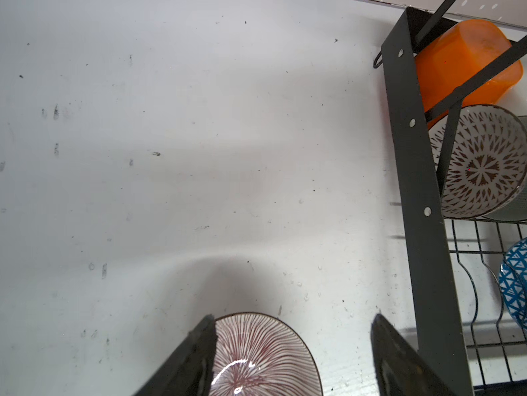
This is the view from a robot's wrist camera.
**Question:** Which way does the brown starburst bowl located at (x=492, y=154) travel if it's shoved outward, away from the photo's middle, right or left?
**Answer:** Right.

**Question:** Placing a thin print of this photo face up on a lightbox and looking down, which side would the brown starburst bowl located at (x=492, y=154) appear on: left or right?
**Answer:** Right.

